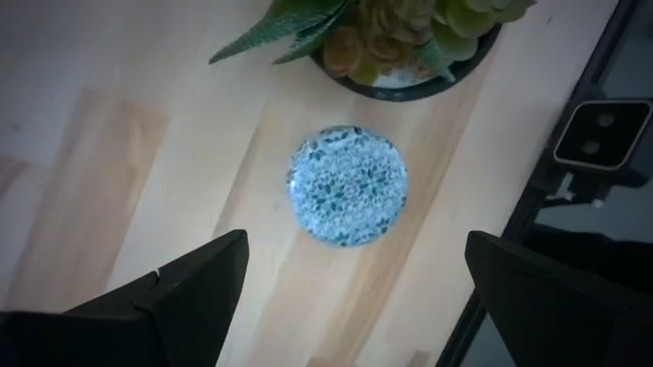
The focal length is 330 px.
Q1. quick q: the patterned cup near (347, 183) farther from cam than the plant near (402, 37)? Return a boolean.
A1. true

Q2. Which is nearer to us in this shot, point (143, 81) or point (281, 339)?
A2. point (143, 81)

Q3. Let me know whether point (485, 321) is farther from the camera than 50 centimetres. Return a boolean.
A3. false

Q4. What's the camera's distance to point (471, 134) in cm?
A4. 20.9 centimetres

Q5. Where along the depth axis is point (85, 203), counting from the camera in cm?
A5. 17.0 centimetres

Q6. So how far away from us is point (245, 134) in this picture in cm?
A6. 18.0 centimetres

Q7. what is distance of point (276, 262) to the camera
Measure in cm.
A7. 20.0 centimetres

